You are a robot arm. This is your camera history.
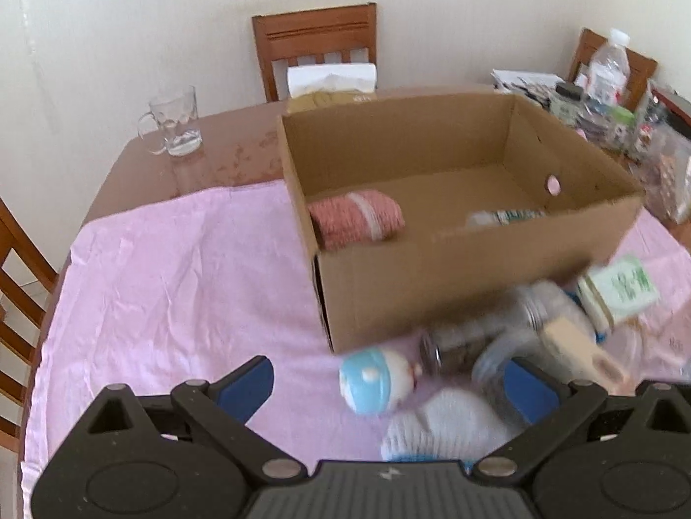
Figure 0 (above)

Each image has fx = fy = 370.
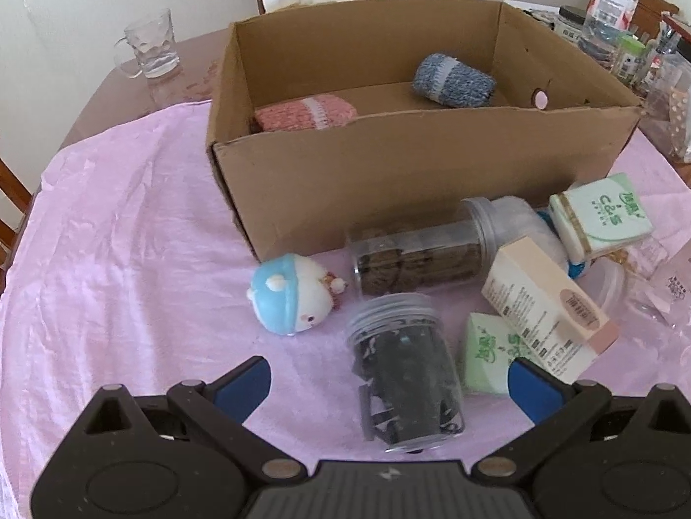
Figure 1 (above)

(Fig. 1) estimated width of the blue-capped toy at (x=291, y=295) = 47mm
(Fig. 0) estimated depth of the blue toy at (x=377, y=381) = 215mm
